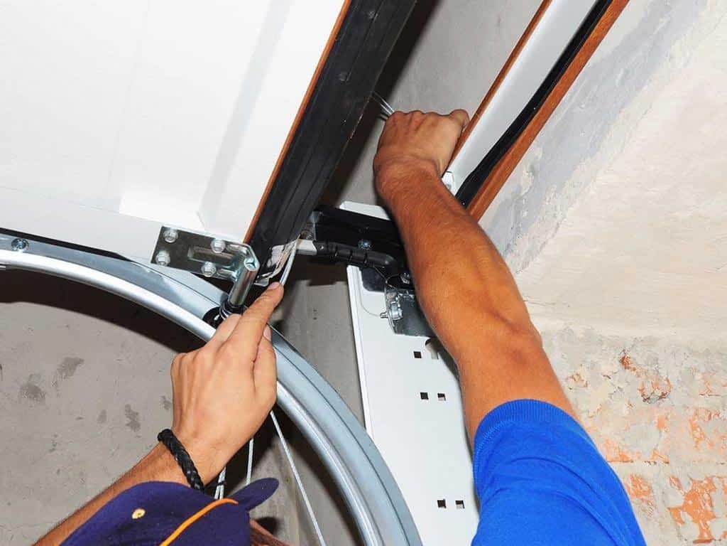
Q: Now find how far the metal pivot joint near (210, 263) is from the black braided bracelet near (181, 458).
A: 0.174 m
